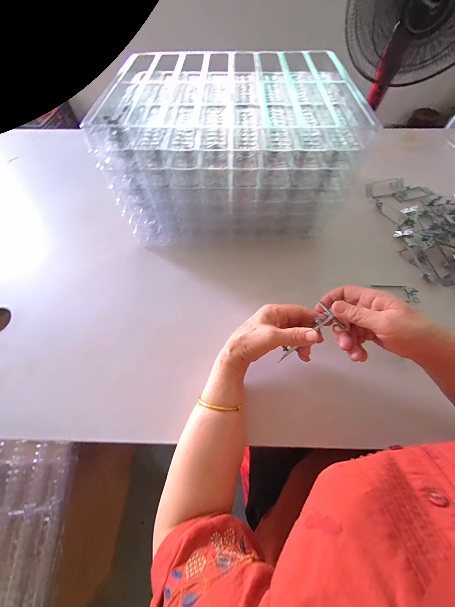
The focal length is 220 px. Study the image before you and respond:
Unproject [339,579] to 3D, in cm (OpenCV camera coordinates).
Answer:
(7.6, 18.7, 15.1)

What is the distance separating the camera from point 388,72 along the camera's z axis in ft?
2.652

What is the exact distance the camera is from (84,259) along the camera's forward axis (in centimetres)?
50.8

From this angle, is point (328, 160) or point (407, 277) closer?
point (328, 160)

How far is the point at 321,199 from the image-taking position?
42.3 centimetres

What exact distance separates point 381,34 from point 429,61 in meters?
0.180

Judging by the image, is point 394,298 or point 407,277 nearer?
point 394,298

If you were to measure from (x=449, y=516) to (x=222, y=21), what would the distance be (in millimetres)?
2570

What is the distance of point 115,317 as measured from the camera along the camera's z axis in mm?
503

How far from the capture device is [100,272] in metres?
0.505

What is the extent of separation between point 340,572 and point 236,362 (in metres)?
0.205

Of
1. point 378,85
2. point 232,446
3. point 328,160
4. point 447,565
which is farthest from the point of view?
point 378,85

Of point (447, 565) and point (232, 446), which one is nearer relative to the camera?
point (447, 565)

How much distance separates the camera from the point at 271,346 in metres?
0.300

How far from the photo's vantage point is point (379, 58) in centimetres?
79.0

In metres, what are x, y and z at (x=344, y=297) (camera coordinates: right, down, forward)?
(0.167, -0.009, 0.318)

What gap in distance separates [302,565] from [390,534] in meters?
0.072

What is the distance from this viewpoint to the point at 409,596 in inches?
5.62

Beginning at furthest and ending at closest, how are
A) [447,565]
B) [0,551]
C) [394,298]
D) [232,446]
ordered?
[0,551]
[232,446]
[394,298]
[447,565]

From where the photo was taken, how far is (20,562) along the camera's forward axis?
418 millimetres

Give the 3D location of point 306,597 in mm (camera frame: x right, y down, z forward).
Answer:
(52, 193, 146)

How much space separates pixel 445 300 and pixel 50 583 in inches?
37.45

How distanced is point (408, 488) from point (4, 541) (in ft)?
2.337
